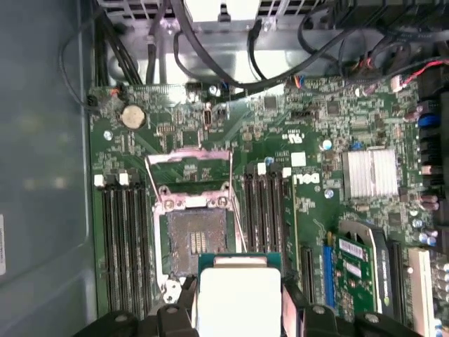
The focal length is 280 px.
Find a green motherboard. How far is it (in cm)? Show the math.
Position in the image: (285, 138)
Edges: (93, 203), (418, 200)
Apparent size = √((418 - 93)² + (203 - 200)²) = 325 px
Real size ≈ 29.6 cm
Distance = focal length × real size / apparent size = 280 × 29.6 / 325 = 25.5 cm
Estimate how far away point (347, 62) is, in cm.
26.3
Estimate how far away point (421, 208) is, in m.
0.258
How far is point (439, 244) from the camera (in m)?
0.250
